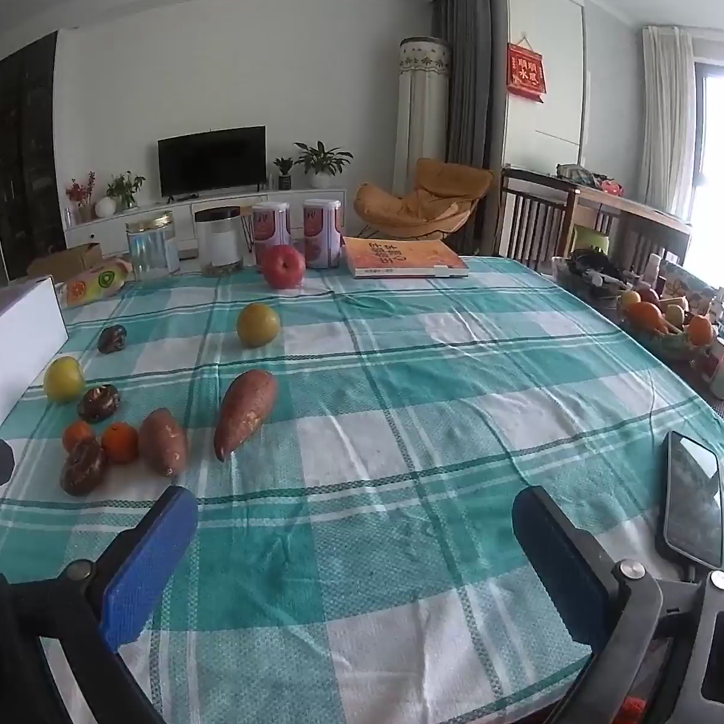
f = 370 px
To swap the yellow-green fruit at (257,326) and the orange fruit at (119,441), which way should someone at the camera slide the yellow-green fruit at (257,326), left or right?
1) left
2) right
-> 1)
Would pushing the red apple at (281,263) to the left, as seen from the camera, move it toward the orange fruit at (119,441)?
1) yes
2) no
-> 1)
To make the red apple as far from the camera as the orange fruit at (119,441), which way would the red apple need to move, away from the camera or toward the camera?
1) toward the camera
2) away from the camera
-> 1)
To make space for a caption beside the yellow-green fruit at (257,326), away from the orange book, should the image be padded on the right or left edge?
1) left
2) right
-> 1)
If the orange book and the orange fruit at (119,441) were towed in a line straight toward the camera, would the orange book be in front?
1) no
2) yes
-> 1)
